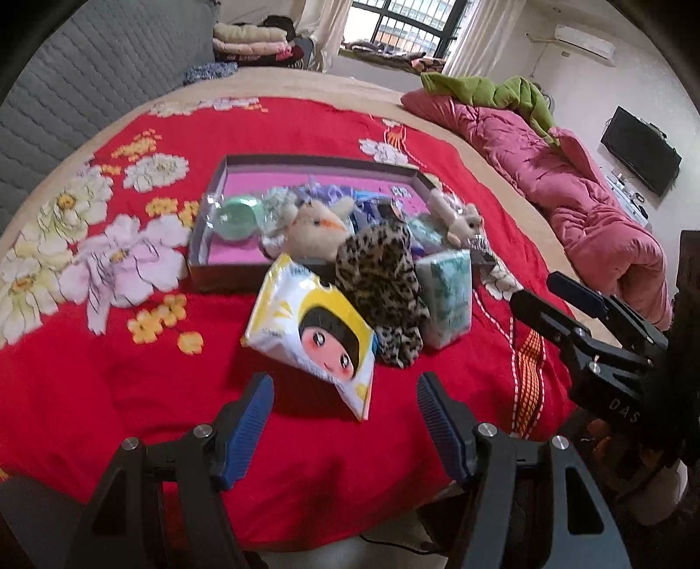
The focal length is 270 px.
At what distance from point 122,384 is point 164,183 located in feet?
0.858

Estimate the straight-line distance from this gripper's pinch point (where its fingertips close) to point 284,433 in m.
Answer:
0.066

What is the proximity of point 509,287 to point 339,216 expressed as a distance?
21.7 cm

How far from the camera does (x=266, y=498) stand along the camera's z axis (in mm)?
128

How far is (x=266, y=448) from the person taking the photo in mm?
146

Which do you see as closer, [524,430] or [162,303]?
[162,303]

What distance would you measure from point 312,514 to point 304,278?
0.513ft

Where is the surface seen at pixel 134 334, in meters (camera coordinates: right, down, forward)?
(-0.153, 0.020, 0.149)

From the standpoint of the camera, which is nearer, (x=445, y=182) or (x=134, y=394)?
(x=134, y=394)

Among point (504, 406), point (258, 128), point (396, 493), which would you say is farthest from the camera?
point (258, 128)

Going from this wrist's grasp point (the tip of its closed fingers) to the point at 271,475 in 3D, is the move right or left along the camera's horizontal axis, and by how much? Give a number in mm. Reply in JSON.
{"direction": "left", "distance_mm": 46}

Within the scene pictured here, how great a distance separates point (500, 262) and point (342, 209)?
0.219 m

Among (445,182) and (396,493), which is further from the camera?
(445,182)

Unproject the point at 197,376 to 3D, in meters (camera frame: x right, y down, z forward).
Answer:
(-0.100, 0.047, 0.156)

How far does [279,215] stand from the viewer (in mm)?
231

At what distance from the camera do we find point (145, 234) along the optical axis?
0.692 ft

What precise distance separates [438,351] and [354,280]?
101 millimetres

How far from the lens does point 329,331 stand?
0.162 meters

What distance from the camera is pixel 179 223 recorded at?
0.228m

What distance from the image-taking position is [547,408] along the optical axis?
0.692 feet

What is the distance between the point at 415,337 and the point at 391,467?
0.333 feet

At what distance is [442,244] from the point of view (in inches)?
10.55

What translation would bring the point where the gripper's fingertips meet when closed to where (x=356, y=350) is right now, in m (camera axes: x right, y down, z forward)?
(0.007, -0.006, 0.047)

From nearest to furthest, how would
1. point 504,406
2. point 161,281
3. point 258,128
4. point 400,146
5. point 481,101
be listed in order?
point 161,281 < point 504,406 < point 258,128 < point 400,146 < point 481,101

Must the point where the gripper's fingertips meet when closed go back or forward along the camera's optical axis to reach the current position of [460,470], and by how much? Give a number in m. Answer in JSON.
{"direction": "back", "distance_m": 0.067}

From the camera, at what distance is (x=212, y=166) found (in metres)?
0.308

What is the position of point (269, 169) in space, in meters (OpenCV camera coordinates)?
(-0.108, -0.190, 0.329)
